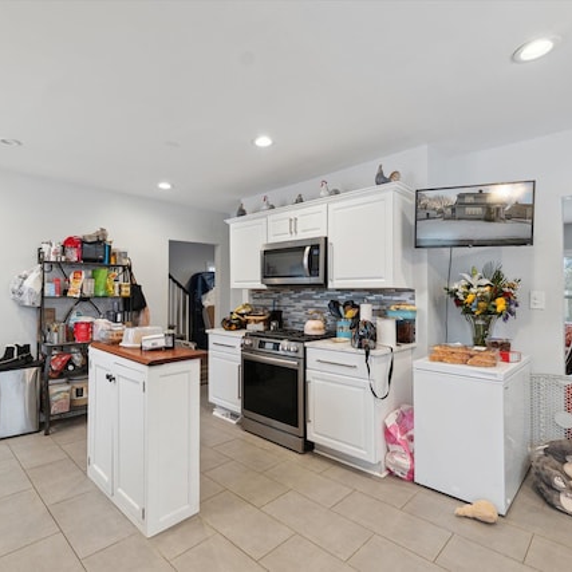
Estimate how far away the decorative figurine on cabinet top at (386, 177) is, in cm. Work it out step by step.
Opposite edges: (375, 175), (400, 175)
Physical size: about 20.3 cm
Apparent size = 400 - 375 = 25 px
Focal length: about 370 px
Distance = focal length * physical size / apparent size = 370 * 20.3 / 25 = 300.4 cm
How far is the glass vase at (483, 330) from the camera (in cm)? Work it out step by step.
Opposite edges: (481, 314), (481, 346)
Physical size: about 22.8 cm
Apparent size = 346 - 314 = 32 px
Distance = focal length * physical size / apparent size = 370 * 22.8 / 32 = 263.6 cm
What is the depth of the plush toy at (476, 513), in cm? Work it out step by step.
Opposite edges: (456, 508), (498, 519)
Physical size: about 24.8 cm
Apparent size = sqrt((498 - 456)^2 + (519 - 508)^2) = 43 px
Distance = focal length * physical size / apparent size = 370 * 24.8 / 43 = 213.4 cm
